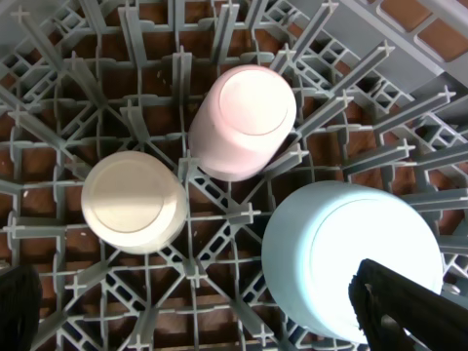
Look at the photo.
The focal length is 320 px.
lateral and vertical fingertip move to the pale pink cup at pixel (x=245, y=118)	right by 3 cm / up by 2 cm
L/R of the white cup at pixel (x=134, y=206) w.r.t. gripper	left
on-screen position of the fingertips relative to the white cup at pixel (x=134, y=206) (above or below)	below
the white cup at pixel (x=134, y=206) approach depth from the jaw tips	9 cm
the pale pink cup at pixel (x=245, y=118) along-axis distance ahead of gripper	13 cm
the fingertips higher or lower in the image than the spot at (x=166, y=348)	higher
